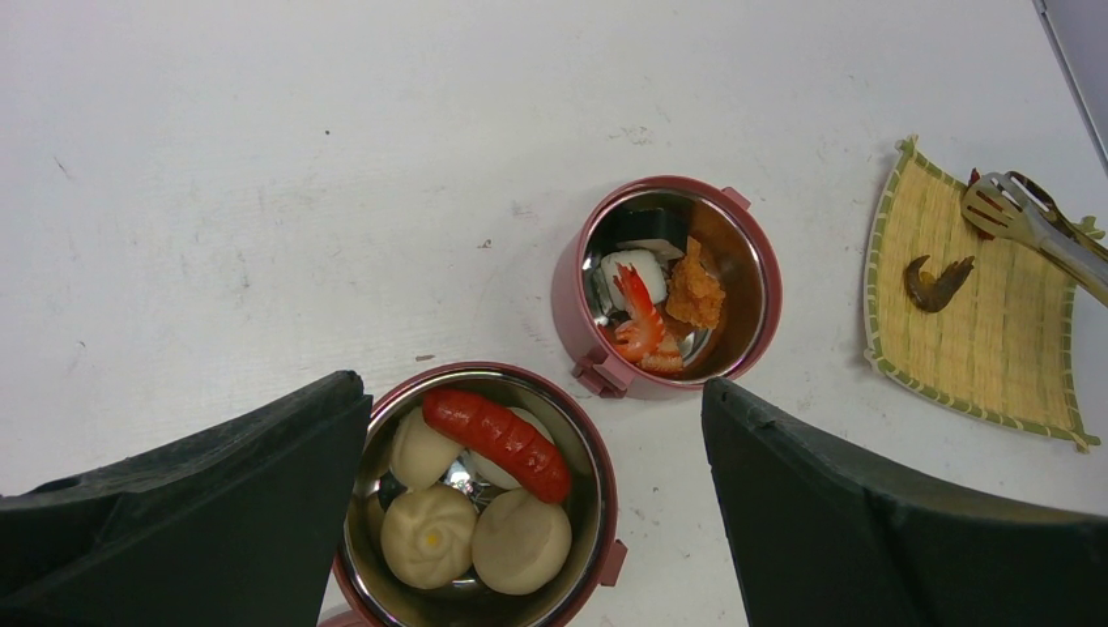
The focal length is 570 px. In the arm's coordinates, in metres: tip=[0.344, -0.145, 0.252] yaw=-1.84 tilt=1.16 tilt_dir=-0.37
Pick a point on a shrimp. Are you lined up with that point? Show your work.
Shrimp: at (640, 333)
Spot straight below the gripper: (471, 427)
Gap right in the image ≈ 0.116 m
Gap up in the image ≈ 0.071 m
Image right, in the arm's axes = (cos(yaw), sin(yaw)) = (cos(-1.84), sin(-1.84)) = (-0.266, -0.964)
Image up, in the arm's axes = (-sin(yaw), cos(yaw)) = (0.964, -0.266)
Move = gap right · image right + gap up · image up = 0.116 · (-0.266, -0.964) + 0.071 · (0.964, -0.266) = (0.038, -0.131) m
Goal = tip + move = (0.344, -0.145) + (0.038, -0.131) = (0.382, -0.276) m
Length of the move = √(0.038² + (-0.131)²) = 0.136 m
Lined up (within 0.02 m)? 0.136 ≥ 0.02, so no
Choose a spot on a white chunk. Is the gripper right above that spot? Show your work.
White chunk: at (640, 260)
Spot straight below the gripper: (471, 427)
Gap right in the image ≈ 0.117 m
Gap up in the image ≈ 0.121 m
Image right, in the arm's axes = (cos(yaw), sin(yaw)) = (cos(-1.84), sin(-1.84)) = (-0.266, -0.964)
Image up, in the arm's axes = (-sin(yaw), cos(yaw)) = (0.964, -0.266)
Move = gap right · image right + gap up · image up = 0.117 · (-0.266, -0.964) + 0.121 · (0.964, -0.266) = (0.086, -0.145) m
Goal = tip + move = (0.344, -0.145) + (0.086, -0.145) = (0.430, -0.290) m
Length of the move = √(0.086² + (-0.145)²) = 0.169 m
Lined up (within 0.02 m)? 0.169 ≥ 0.02, so no
